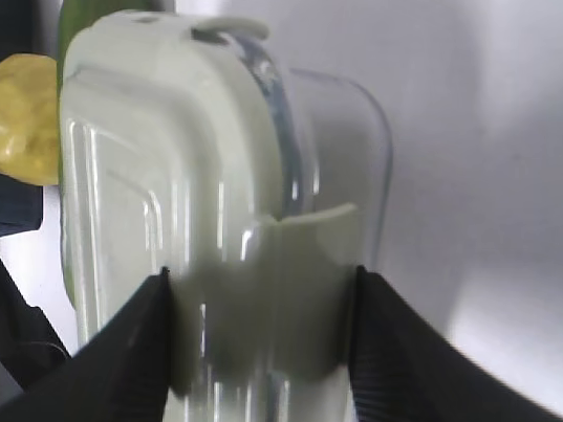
camera range to the point at (405, 146) ... 14.0cm
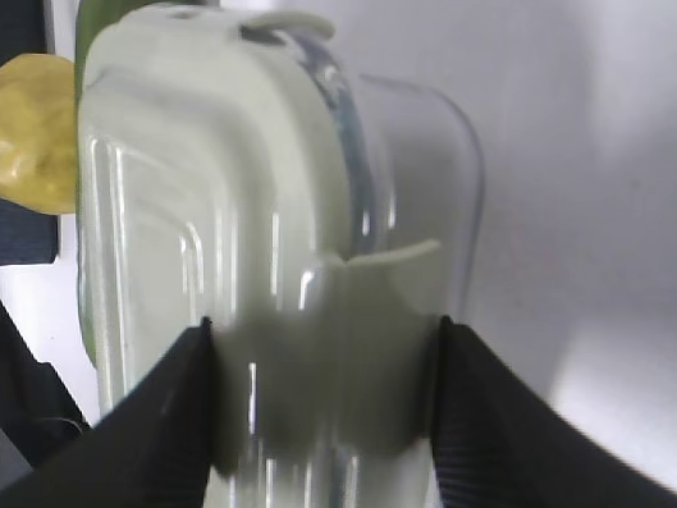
camera range to the point at (470, 460) ... 9.4cm
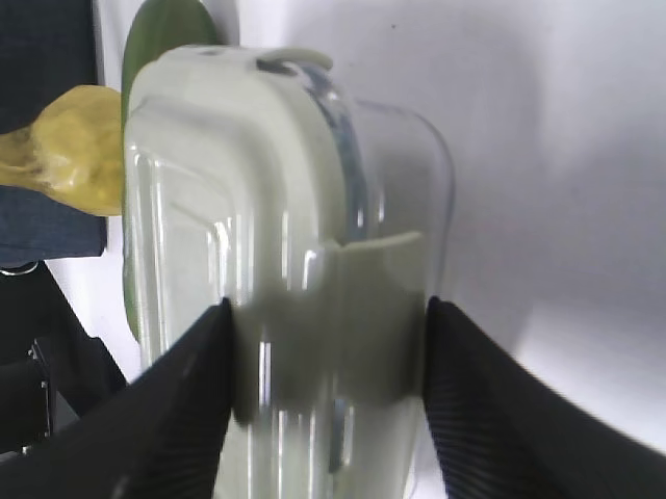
camera range to the point at (75, 189) ... 27.3cm
